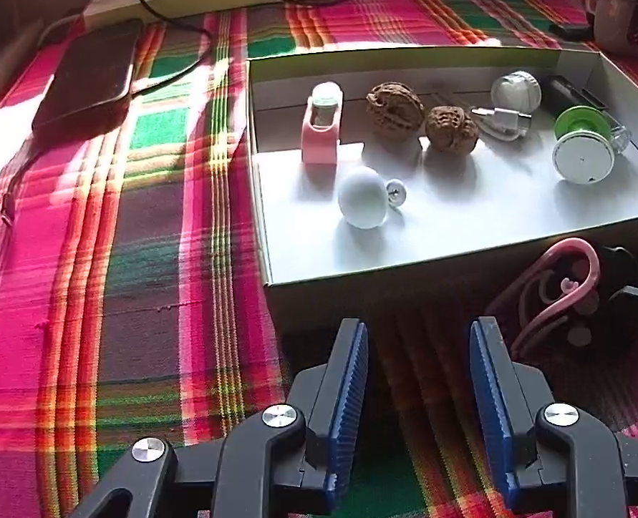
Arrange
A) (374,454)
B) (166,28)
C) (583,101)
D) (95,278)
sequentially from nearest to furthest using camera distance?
1. (374,454)
2. (95,278)
3. (583,101)
4. (166,28)

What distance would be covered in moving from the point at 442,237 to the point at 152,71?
246 mm

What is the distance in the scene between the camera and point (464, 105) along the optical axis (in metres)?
0.236

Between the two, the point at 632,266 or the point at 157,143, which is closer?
the point at 632,266

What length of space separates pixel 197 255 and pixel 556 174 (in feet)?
0.623

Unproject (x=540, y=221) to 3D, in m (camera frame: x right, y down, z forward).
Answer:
(0.107, -0.017, 0.194)

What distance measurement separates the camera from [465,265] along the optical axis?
0.482ft

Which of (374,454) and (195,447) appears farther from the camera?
(374,454)

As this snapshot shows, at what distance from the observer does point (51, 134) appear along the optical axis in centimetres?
24.6

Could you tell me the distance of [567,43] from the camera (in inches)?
12.84

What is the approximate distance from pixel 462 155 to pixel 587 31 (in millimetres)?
273

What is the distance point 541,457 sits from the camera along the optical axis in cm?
6.8

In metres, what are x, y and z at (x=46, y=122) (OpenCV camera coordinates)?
(-0.185, -0.081, 0.242)

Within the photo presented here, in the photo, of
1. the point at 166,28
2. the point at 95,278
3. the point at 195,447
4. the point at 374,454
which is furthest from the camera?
the point at 166,28

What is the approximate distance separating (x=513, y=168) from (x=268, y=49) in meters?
0.197

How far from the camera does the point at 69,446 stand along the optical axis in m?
0.141

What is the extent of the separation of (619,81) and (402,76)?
0.499 ft

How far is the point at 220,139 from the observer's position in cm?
23.6

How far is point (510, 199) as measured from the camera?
0.203 metres

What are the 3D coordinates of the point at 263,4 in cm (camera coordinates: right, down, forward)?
(-6.3, -23.3, 36.3)

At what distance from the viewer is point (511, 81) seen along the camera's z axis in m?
0.225

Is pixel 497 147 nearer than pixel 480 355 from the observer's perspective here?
No

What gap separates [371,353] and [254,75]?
0.161 metres
